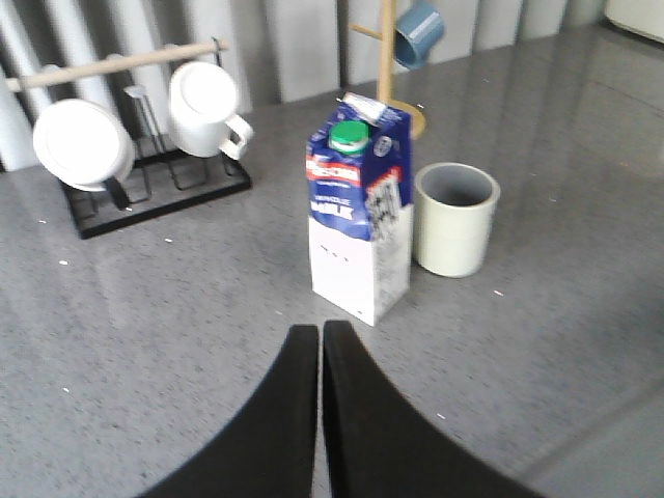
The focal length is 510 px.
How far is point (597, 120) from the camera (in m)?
0.817
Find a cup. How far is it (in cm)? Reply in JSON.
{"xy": [458, 196], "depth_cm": 57.1}
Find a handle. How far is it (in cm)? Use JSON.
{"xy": [233, 149], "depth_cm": 64.2}
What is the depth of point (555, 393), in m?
0.442
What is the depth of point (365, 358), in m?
0.094
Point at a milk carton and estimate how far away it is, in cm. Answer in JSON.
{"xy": [360, 182], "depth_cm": 40.8}
